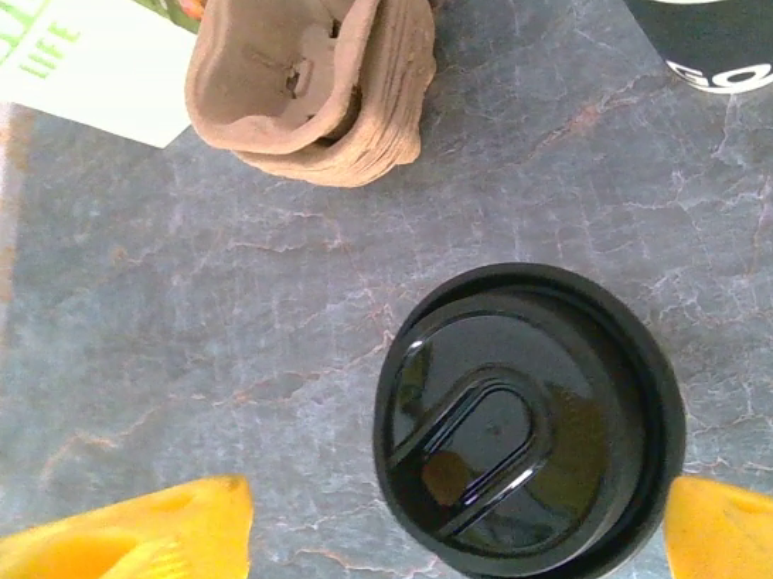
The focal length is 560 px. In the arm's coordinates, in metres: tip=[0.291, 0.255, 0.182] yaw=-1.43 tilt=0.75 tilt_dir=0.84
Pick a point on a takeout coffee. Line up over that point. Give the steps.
Takeout coffee: pixel (527, 425)
Spot straight below the gripper: (558, 457)
Error right in the image ~ -0.008 m
Error up in the image ~ 0.007 m
Image right, in the arm's axes = (cos(yaw), sin(yaw)) = (cos(-1.43), sin(-1.43)) = (0.140, -0.990)
Image up, in the arm's axes = (-sin(yaw), cos(yaw)) = (0.990, 0.140)
Move = error right * image right + error up * image up = -0.008 * (0.140, -0.990) + 0.007 * (0.990, 0.140) = (0.006, 0.009) m
Target = tip + move = (0.291, 0.255) + (0.006, 0.009) = (0.297, 0.264) m
Length of the move = sqrt(0.006**2 + 0.009**2) = 0.011 m
Lined up before the move (within 0.02 m)? 0.011 < 0.02, so yes
